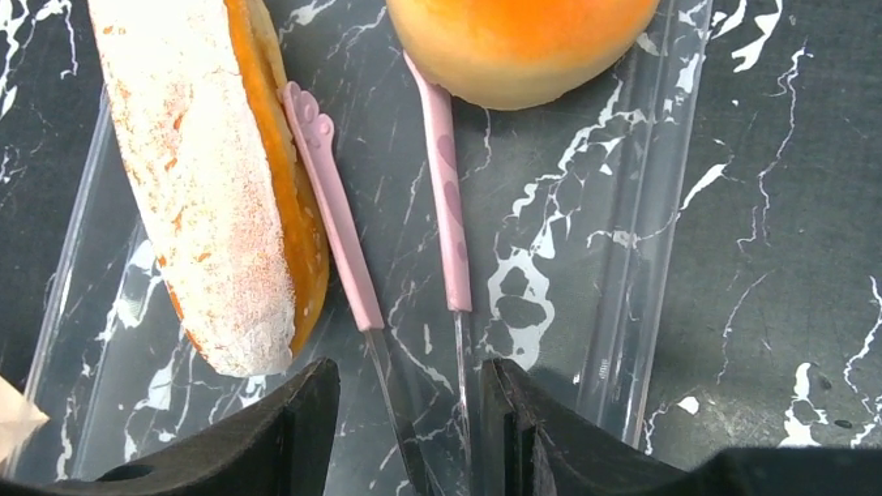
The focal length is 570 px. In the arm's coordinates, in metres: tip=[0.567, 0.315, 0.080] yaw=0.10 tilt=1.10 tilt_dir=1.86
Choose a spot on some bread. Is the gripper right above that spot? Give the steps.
Bread: pixel (187, 37)
Going straight down, the gripper lands at: (466, 379)
Error right in the picture: about -0.065 m
Error up in the picture: about 0.101 m
Picture right, in the arm's axes = (cos(yaw), sin(yaw)) = (cos(0.10), sin(0.10)) = (0.995, 0.100)
Picture up, in the arm's axes = (-sin(yaw), cos(yaw)) = (-0.100, 0.995)
Move = error right * picture right + error up * picture up = -0.065 * (0.995, 0.100) + 0.101 * (-0.100, 0.995) = (-0.075, 0.094) m
Goal = tip + move = (0.567, 0.315) + (-0.075, 0.094) = (0.492, 0.409) m
Length of the move = sqrt((-0.075)^2 + 0.094^2) = 0.120 m
Lined up (within 0.02 m)? 0.120 >= 0.02, so no
